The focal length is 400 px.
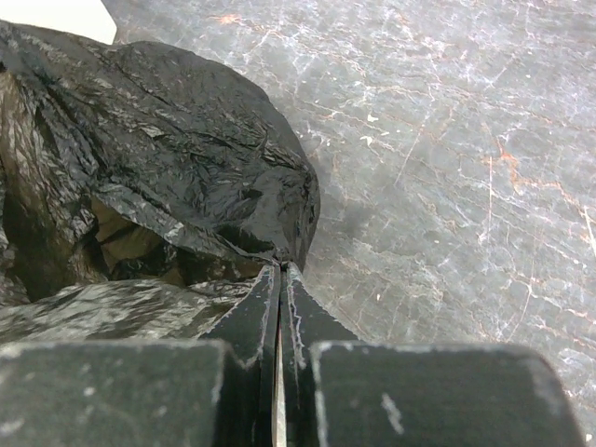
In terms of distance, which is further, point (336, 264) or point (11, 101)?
point (336, 264)

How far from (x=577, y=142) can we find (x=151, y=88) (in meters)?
0.375

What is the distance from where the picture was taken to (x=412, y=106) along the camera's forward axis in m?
0.414

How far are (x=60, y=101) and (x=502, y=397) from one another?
1.049ft

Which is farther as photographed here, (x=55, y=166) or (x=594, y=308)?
(x=594, y=308)

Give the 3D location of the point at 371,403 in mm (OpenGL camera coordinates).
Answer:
(6, -14, -31)

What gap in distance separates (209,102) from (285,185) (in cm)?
9.3

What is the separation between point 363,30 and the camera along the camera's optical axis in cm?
44.9

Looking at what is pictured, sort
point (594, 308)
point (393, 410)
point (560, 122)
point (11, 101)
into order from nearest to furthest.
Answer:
point (393, 410), point (11, 101), point (594, 308), point (560, 122)

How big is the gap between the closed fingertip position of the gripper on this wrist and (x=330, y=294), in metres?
0.243

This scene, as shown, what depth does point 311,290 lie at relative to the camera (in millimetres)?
389

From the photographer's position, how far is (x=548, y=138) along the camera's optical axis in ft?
1.243

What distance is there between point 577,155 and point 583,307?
137mm

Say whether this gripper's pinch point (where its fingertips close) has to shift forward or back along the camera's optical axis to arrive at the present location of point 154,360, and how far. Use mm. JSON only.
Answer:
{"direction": "back", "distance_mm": 116}

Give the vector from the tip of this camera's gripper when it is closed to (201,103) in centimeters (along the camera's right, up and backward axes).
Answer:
(-7.0, 11.2, -16.6)

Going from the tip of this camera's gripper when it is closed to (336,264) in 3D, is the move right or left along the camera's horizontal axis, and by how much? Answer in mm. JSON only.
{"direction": "right", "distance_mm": 43}

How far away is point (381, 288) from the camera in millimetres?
376

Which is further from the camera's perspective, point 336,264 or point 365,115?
point 365,115

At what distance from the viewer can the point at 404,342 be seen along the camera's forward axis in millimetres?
360

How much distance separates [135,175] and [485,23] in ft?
1.251

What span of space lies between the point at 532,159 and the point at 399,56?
0.556ft

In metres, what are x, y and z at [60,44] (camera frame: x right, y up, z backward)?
(-0.173, 0.131, -0.285)

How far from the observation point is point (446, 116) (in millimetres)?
404

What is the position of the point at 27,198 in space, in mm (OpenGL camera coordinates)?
(-186, 17, -269)

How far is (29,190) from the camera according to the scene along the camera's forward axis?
269mm

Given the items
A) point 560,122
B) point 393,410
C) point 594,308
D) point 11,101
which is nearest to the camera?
point 393,410

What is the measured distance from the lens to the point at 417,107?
0.413m
